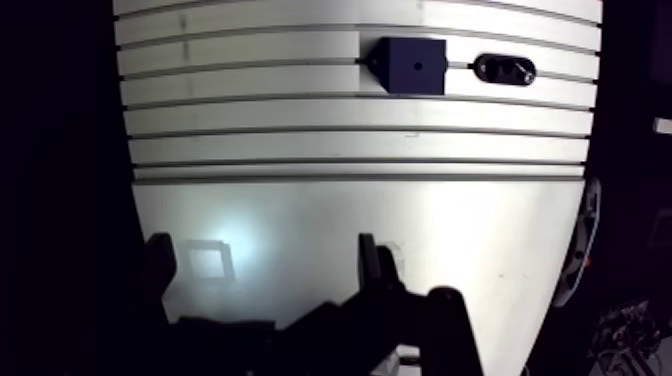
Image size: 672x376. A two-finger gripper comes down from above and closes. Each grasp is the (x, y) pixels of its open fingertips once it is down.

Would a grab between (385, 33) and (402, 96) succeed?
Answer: Yes

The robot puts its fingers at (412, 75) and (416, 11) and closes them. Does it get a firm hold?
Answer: No

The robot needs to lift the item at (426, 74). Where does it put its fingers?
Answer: [[404, 98], [405, 32]]

